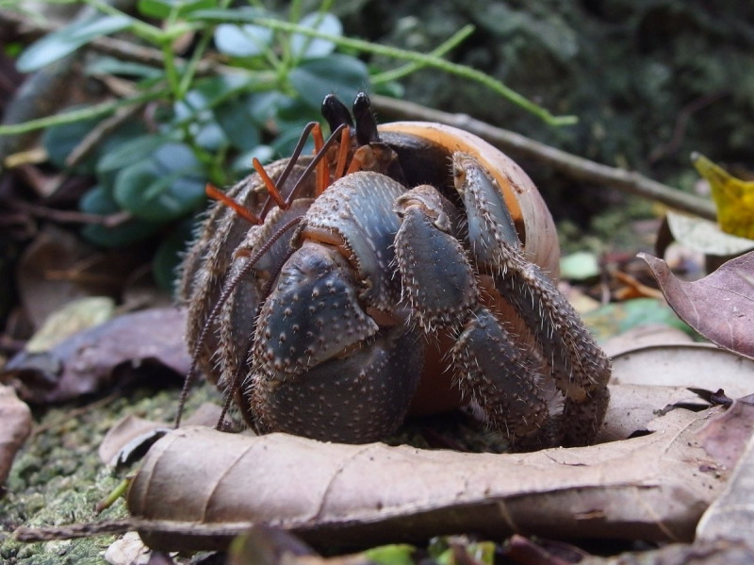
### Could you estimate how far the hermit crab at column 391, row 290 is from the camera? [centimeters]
15.9

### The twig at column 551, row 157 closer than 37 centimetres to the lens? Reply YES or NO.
YES

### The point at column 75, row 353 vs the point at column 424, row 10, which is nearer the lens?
point at column 75, row 353

